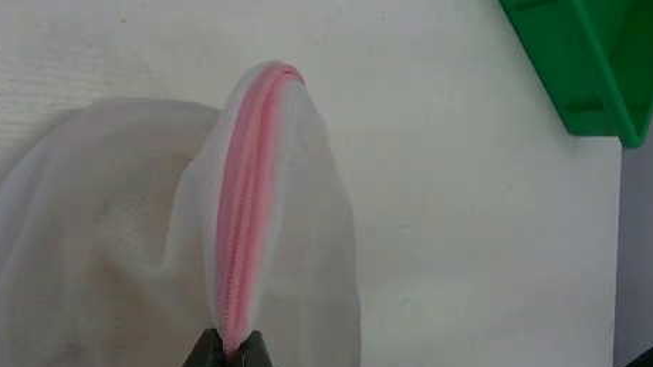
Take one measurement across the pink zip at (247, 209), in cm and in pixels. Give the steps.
Actual size ≈ 1.3 cm
Opposite edges: (219, 203), (269, 214)
Size in pixels = √((269 - 219)² + (214 - 203)²) = 51 px
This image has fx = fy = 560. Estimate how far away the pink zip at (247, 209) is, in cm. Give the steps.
Distance from the camera = focal length · actual size / size in pixels = 560 · 1.3 / 51 = 14.3 cm
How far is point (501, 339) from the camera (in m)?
0.506
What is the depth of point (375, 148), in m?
0.381
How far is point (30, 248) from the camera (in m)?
0.245
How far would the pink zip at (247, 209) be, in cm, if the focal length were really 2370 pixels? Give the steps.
Distance from the camera = focal length · actual size / size in pixels = 2370 · 1.3 / 51 = 60.4 cm
